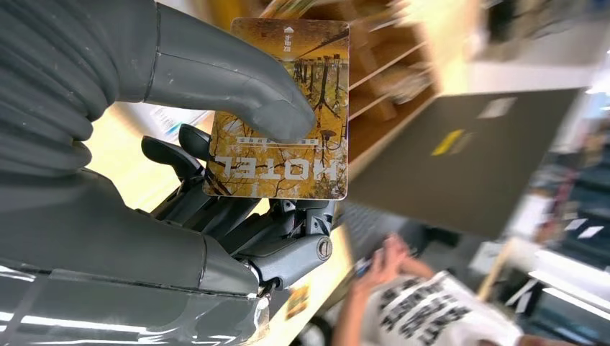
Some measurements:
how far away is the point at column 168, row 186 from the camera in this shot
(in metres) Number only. 0.397
